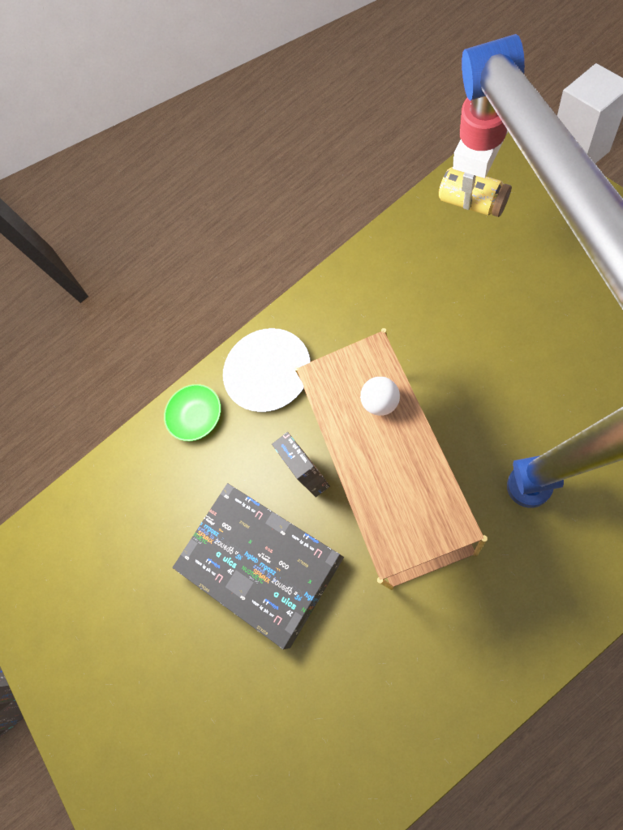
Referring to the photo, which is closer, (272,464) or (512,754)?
(272,464)

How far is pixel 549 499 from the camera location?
3.633ft

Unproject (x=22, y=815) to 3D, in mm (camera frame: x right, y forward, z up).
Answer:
(-998, 1948, -1384)

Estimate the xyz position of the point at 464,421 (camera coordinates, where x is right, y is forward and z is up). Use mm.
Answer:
(324, 1195, -13)

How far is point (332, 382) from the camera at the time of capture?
103.3 centimetres

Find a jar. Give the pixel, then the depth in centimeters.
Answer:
[482,193], 101.2 centimeters

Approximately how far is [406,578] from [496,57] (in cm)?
87.2

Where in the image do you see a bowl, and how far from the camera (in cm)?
(192, 412), 133.6 cm

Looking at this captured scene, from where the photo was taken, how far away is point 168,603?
1.199m

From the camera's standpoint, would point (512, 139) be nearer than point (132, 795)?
No

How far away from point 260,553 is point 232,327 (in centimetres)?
147.8

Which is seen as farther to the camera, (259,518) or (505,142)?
(505,142)

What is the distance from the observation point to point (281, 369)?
1324mm

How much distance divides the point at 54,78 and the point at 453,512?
2.927m

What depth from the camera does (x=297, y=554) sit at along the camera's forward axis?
3.671ft

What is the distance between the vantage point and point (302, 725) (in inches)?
41.95

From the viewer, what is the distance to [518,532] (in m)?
1.099

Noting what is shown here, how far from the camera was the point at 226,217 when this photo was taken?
2647mm

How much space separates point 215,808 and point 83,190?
9.301 feet
